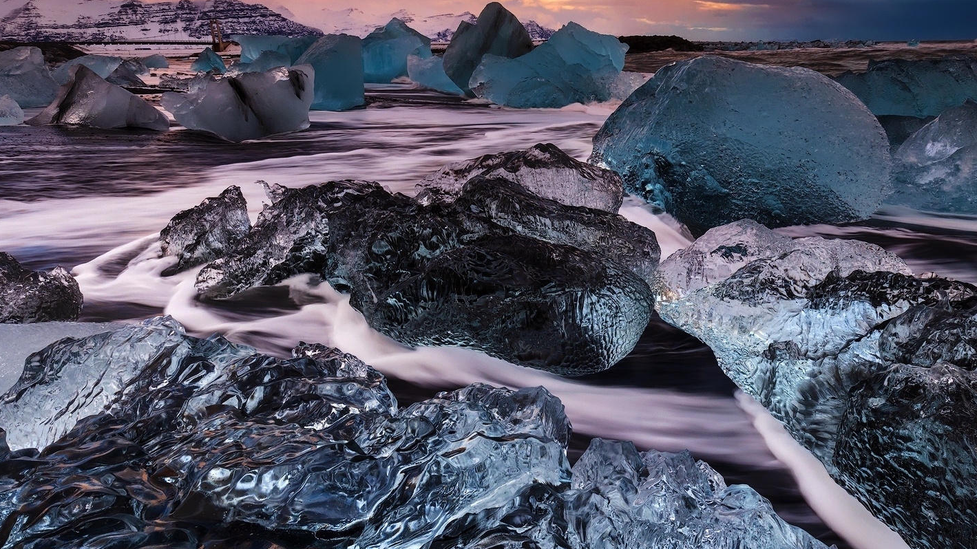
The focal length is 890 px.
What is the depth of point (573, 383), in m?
2.240
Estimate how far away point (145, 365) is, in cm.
180.2
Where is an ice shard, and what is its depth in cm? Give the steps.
Position in the image: (746, 146)
Opposite edges: (601, 131), (889, 162)
Apparent span = √((889 - 601)² + (162 - 131)²) = 290 px
Real span ≈ 120.0 cm
Distance from the camera = focal length × real span / apparent span = 890 × 120.0 / 290 = 368.3 cm
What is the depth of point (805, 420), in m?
1.927
